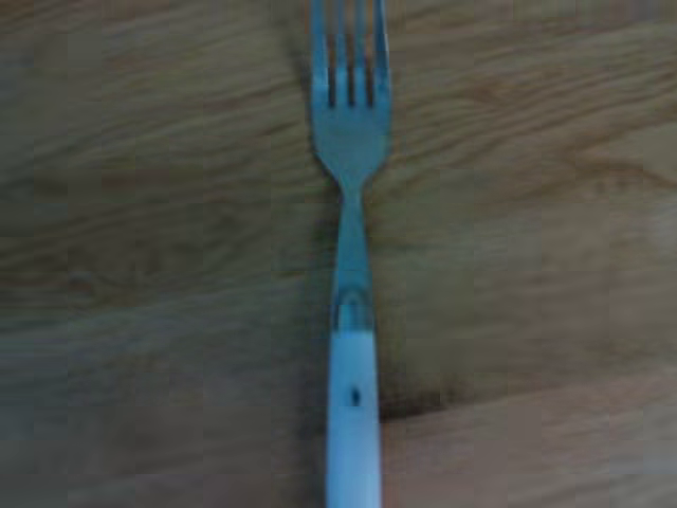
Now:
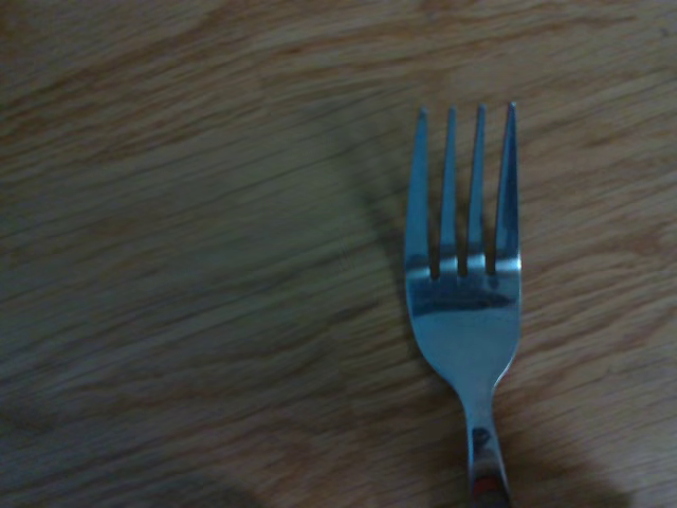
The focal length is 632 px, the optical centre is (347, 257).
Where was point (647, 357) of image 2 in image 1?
[478, 170]
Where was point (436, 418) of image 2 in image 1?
[327, 203]
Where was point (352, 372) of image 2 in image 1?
[271, 170]
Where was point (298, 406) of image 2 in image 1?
[232, 190]
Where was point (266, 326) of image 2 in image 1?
[213, 136]
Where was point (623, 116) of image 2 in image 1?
[474, 7]
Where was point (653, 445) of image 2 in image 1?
[477, 229]
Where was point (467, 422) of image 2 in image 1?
[347, 207]
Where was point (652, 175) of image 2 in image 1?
[491, 47]
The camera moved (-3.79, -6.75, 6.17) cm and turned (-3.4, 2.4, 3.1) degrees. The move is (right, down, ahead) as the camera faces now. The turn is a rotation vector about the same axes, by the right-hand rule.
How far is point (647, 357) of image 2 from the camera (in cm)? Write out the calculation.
Same point in image 1: (478, 170)
Lens distortion: small
With the camera's turn undone = (478, 170) rotated by (3.4, -2.4, -3.1) degrees = (446, 126)
Shift in y = 126 - 357 = -231 px
Pixels from centre = 126 - 257 = -131 px
Depth = (focal length * move down - pixels from centre * move ahead) / shift = (632 * (-6.75) - (-131) * 6.17) / (-231) = (-4266 - (-808.27)) / (-231) = -3457.73 / (-231) = 15.0 cm
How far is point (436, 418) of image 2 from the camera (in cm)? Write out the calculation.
Same point in image 1: (327, 203)
Lens distortion: small
With the camera's turn undone = (327, 203) rotated by (3.4, -2.4, -3.1) degrees = (296, 167)
Shift in y = 167 - 418 = -251 px
Pixels from centre = 167 - 257 = -90 px
Depth = (focal length * move down - pixels from centre * move ahead) / shift = (632 * (-6.75) - (-90) * 6.17) / (-251) = (-4266 - (-555.3)) / (-251) = -3710.7 / (-251) = 14.8 cm
